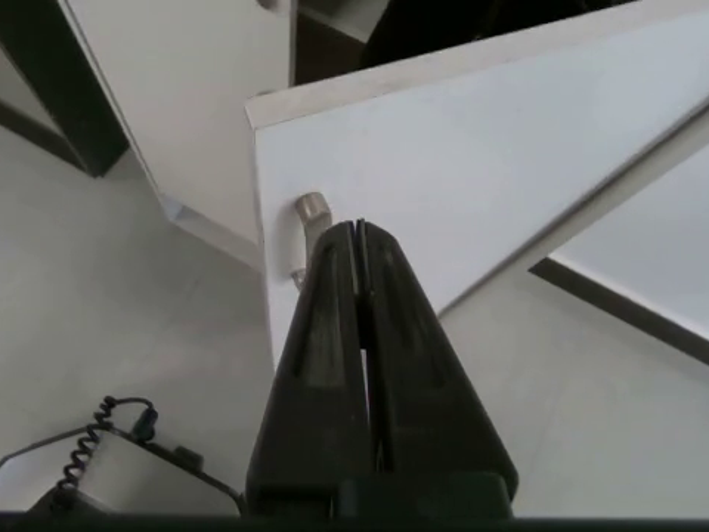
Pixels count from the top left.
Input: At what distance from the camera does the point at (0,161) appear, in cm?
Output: ~101.1cm
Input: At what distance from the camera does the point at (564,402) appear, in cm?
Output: ~106.1cm
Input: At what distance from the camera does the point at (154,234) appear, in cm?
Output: ~100.8cm
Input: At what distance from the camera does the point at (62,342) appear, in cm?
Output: ~91.9cm
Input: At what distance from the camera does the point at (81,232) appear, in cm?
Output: ~98.8cm
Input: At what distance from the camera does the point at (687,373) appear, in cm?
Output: ~109.9cm
